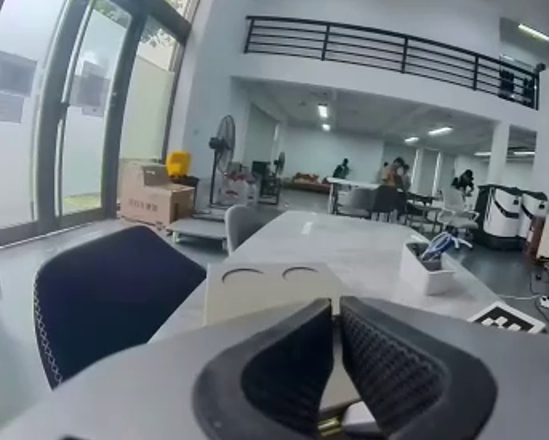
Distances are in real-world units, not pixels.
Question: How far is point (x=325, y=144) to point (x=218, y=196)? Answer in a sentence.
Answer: The real-world distance between point (x=325, y=144) and point (x=218, y=196) is approximately 3116 millimetres.

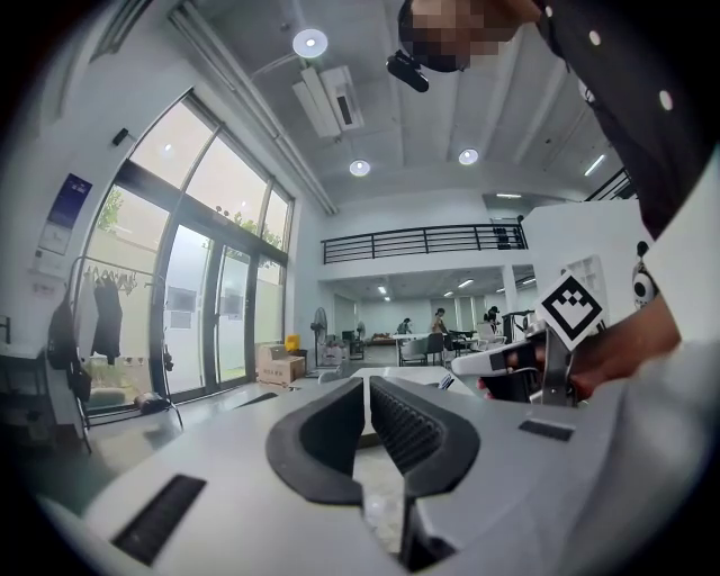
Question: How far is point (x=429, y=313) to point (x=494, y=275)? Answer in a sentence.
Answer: The real-world distance between point (x=429, y=313) and point (x=494, y=275) is approximately 2584 millimetres.

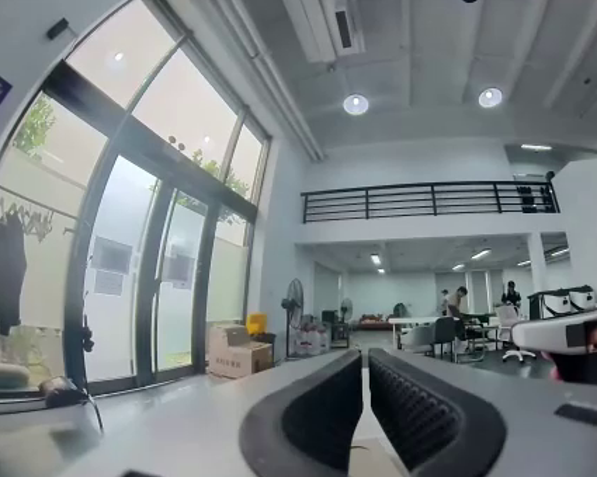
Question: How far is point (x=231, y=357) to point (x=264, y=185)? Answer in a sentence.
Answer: The real-world distance between point (x=231, y=357) and point (x=264, y=185) is approximately 2992 millimetres.

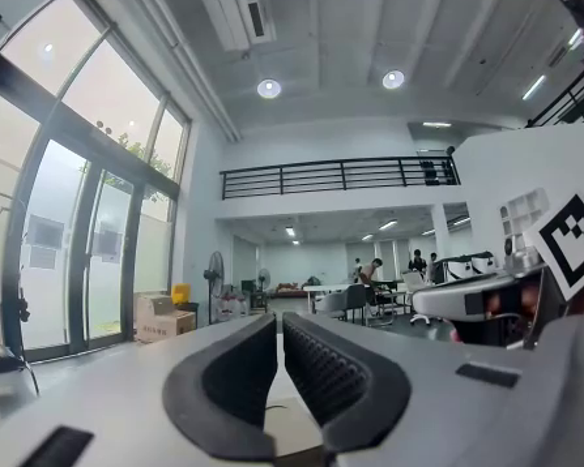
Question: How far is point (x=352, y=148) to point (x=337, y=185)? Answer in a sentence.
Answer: The real-world distance between point (x=352, y=148) and point (x=337, y=185) is approximately 1069 millimetres.

